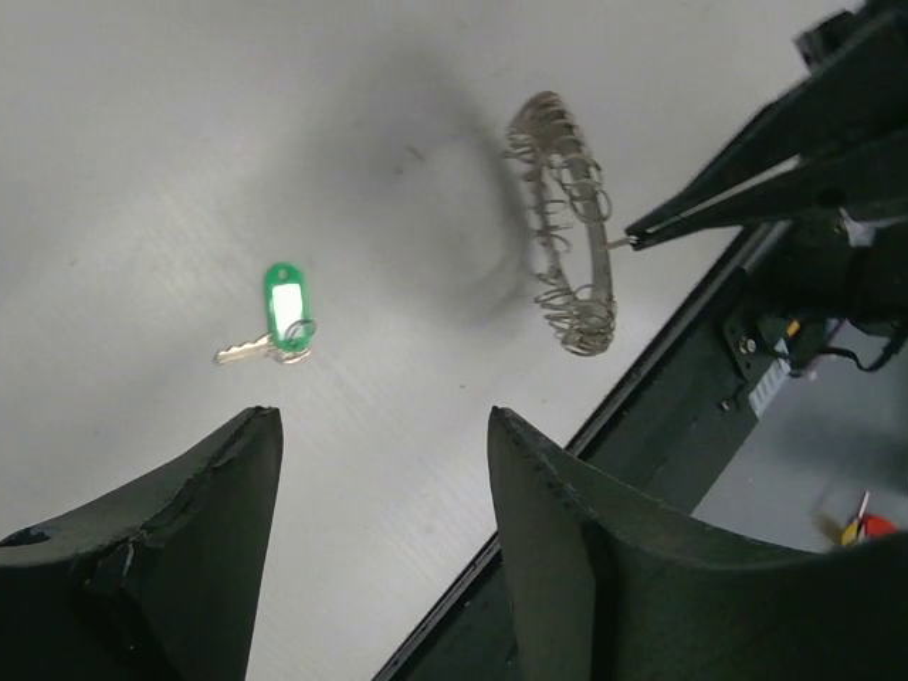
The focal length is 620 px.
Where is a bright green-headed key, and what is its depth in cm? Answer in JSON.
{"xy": [290, 322], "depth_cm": 34.6}
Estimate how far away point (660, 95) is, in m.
0.46
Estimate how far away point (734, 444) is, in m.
0.54
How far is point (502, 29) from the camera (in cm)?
39.0
